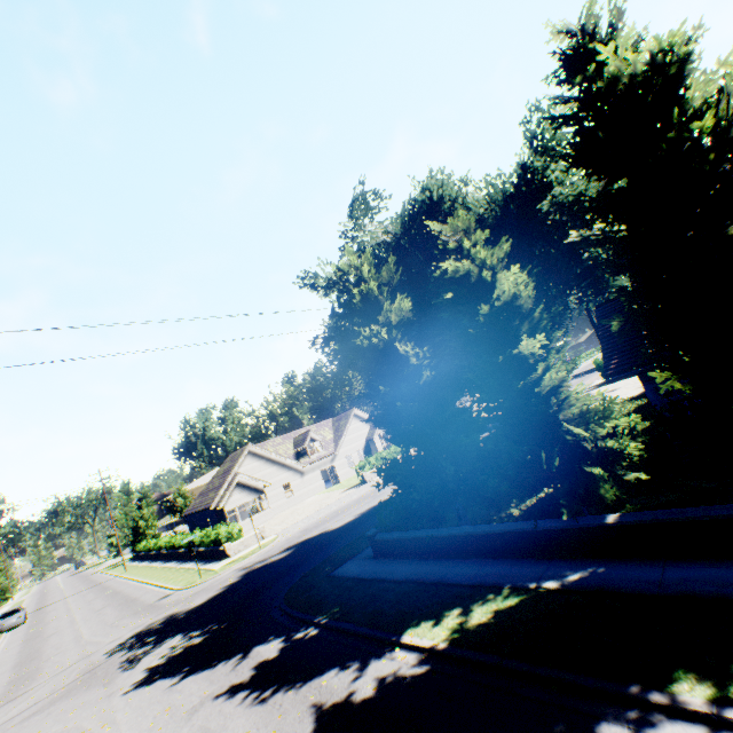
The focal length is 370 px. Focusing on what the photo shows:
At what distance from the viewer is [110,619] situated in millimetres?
21359

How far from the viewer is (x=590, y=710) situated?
189 inches

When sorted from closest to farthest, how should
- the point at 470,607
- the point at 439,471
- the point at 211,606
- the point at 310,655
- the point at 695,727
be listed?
1. the point at 695,727
2. the point at 470,607
3. the point at 310,655
4. the point at 439,471
5. the point at 211,606

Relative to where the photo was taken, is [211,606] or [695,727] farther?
[211,606]

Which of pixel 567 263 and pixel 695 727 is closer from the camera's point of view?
pixel 695 727

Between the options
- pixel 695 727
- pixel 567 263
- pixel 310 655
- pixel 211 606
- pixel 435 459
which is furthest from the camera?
pixel 211 606

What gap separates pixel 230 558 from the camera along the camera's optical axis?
24.1m

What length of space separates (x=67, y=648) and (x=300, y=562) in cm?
1349

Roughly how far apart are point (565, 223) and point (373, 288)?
262 inches

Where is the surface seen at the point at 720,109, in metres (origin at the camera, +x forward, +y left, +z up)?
(6.75, -6.53, 4.74)

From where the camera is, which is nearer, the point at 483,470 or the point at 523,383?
the point at 523,383

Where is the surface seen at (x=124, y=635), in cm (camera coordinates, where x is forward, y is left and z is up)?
(1688, 1115, -1237)

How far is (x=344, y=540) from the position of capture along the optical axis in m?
17.7

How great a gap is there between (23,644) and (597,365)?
164ft

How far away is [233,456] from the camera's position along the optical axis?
131 feet

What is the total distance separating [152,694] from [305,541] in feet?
35.9

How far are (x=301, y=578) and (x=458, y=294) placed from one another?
12141 mm

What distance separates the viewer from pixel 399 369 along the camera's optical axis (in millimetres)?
12891

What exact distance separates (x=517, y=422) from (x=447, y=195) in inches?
381

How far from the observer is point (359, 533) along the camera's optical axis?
1789cm

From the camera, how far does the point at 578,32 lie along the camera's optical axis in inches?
301

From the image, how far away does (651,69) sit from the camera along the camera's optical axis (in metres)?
6.61

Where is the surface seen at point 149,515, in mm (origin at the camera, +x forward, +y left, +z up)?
(59031, 34958, -24074)
